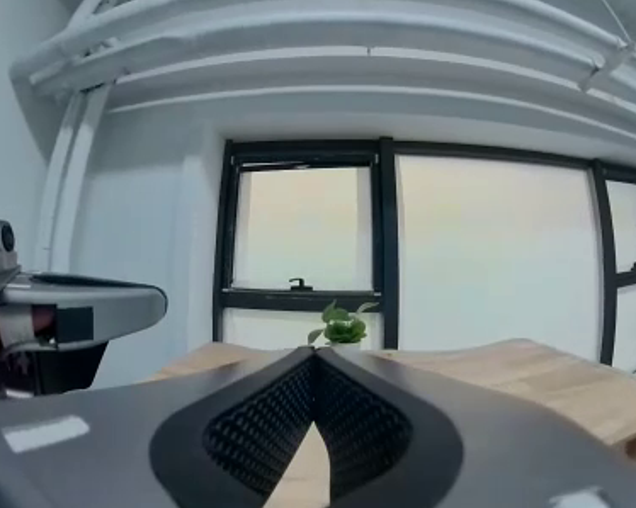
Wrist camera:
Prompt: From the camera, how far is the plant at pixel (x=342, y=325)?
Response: 80.4 cm

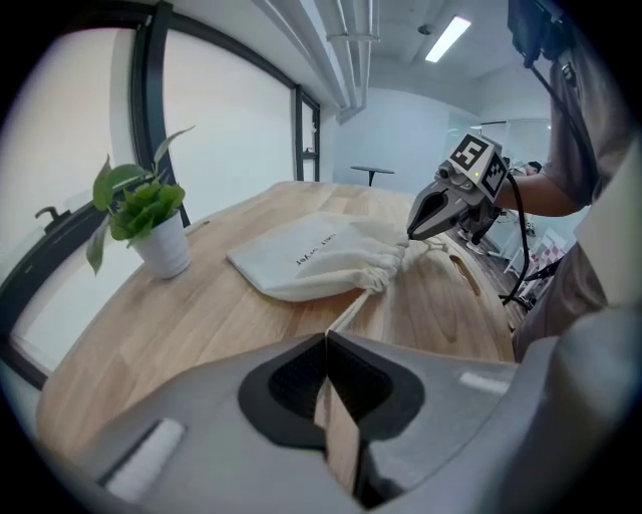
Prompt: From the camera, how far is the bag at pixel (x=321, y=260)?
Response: 23.0 cm

